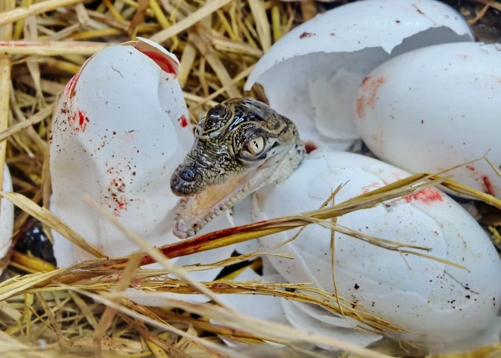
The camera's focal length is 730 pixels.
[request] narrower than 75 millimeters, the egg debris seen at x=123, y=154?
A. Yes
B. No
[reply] A. Yes
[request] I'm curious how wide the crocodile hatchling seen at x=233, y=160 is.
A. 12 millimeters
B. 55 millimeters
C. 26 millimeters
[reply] C. 26 millimeters
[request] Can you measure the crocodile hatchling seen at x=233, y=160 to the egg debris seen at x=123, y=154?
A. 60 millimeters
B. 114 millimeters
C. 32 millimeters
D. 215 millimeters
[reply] C. 32 millimeters
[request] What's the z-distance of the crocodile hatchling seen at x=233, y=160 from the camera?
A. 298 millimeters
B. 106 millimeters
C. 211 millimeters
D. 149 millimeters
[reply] C. 211 millimeters
